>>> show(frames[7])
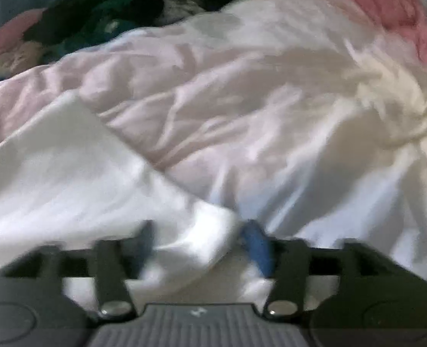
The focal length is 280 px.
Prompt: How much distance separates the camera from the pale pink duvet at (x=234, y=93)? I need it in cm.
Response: 30.9

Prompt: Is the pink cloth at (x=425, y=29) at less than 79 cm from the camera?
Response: yes

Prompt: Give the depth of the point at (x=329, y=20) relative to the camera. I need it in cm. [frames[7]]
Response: 39.3

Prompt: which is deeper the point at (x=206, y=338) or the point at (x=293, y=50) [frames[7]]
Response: point at (x=293, y=50)

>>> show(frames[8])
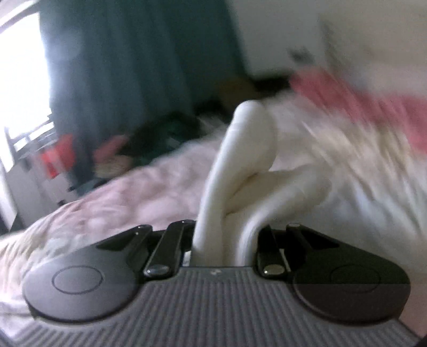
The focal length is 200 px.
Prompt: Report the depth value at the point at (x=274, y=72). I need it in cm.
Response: 142.6

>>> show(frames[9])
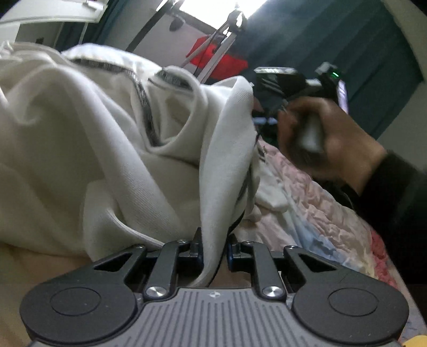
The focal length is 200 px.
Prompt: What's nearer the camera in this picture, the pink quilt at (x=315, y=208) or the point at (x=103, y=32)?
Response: pink quilt at (x=315, y=208)

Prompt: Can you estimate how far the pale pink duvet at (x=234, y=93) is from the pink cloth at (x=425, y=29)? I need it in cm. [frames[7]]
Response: 41.8

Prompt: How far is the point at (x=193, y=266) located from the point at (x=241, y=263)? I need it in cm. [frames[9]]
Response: 2.5

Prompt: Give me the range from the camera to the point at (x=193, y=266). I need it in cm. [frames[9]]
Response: 9.5

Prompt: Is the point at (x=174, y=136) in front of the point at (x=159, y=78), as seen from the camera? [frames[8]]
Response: yes

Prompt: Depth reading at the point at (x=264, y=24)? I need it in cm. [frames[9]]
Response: 108.6

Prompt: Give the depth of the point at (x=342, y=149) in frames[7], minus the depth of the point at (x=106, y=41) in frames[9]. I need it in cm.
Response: -98.9

